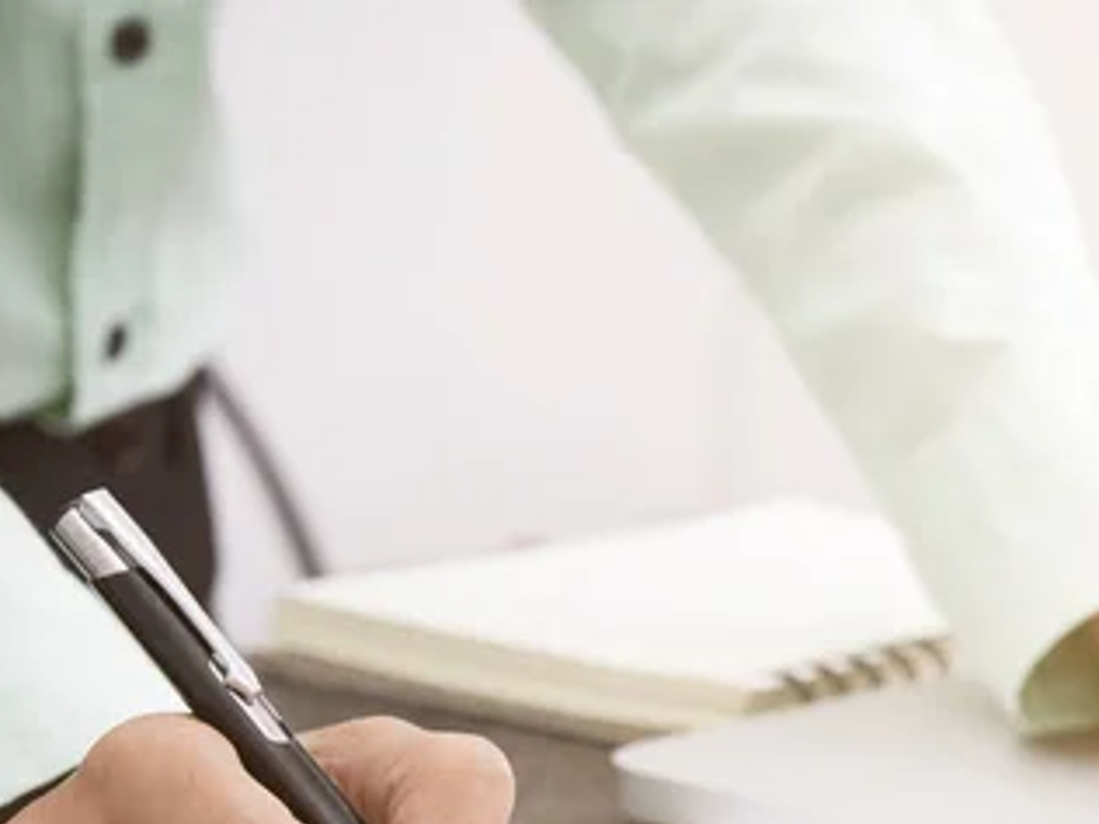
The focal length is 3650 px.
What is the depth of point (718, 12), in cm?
87.9
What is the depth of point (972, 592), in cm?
81.5
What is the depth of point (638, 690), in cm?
83.7
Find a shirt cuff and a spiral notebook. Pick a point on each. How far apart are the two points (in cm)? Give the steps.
Shirt cuff: pixel (1072, 512), depth: about 80.5 cm
Spiral notebook: pixel (634, 620), depth: about 88.5 cm
Offset across the image: about 10.3 cm
Depth offset = 88.5 - 80.5 = 8.0 cm
Total distance = sqrt(offset across the image^2 + depth offset^2) = sqrt(10.3^2 + 8.0^2) = 13.0 cm
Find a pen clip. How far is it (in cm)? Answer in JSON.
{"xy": [137, 551], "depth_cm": 60.0}
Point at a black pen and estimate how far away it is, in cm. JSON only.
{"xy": [314, 801], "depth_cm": 60.0}
